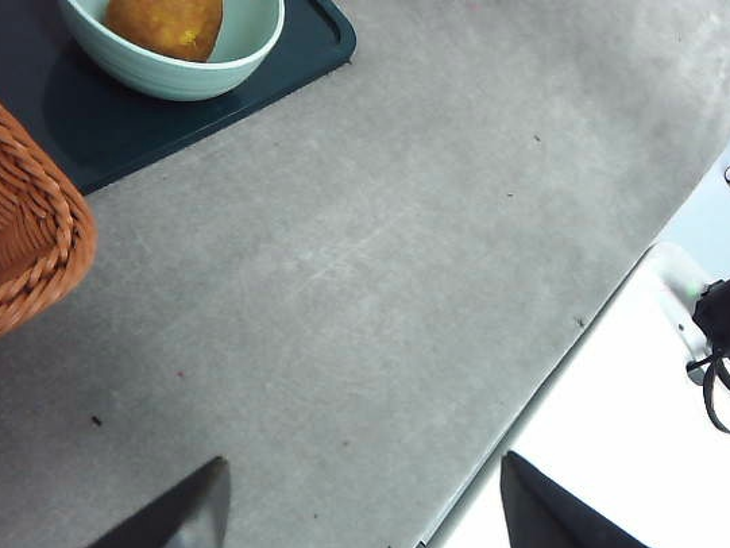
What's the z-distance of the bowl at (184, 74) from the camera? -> 31.6 centimetres
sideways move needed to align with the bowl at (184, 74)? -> 9.5 centimetres left
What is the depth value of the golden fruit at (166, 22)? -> 32.5 centimetres
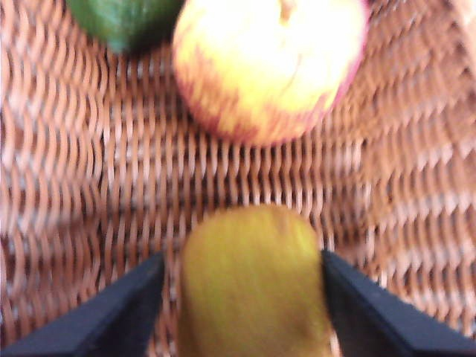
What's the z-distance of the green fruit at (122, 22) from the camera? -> 13.5 centimetres
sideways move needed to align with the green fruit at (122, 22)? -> 4.9 centimetres left
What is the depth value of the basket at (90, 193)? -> 14.5 centimetres
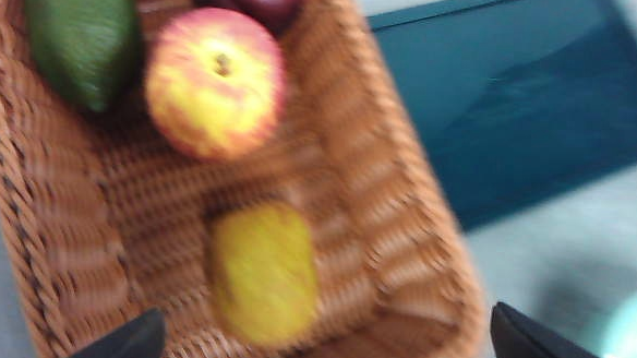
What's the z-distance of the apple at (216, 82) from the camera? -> 23.0 centimetres
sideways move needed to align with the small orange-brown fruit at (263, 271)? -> 3.2 centimetres left
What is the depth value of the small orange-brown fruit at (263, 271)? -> 23.2 centimetres
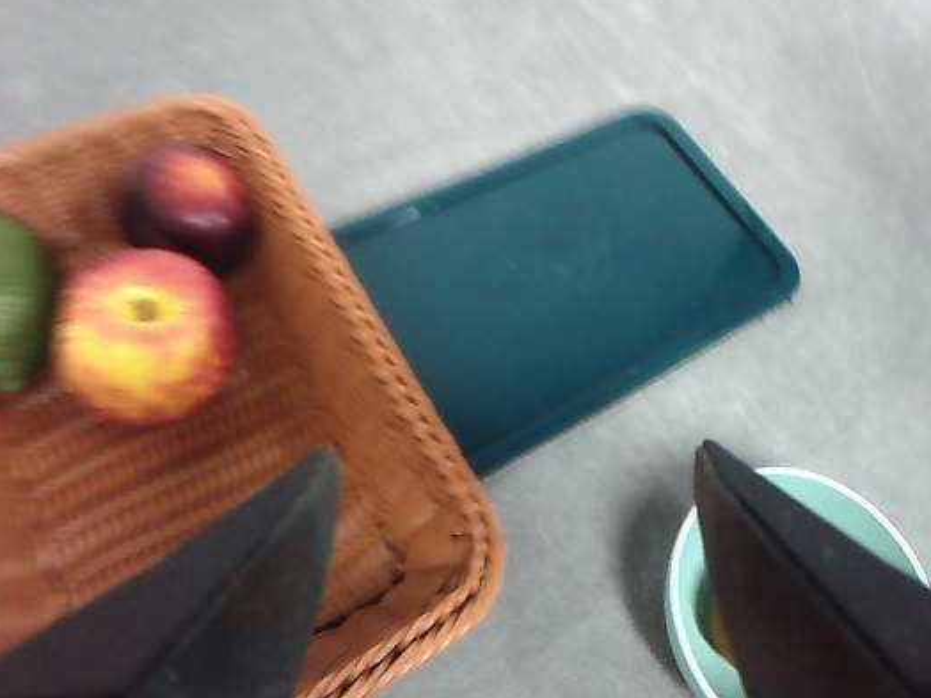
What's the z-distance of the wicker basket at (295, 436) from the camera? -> 38.7 centimetres
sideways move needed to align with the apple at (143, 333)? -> 15.4 centimetres left
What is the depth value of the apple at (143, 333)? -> 33.0 centimetres
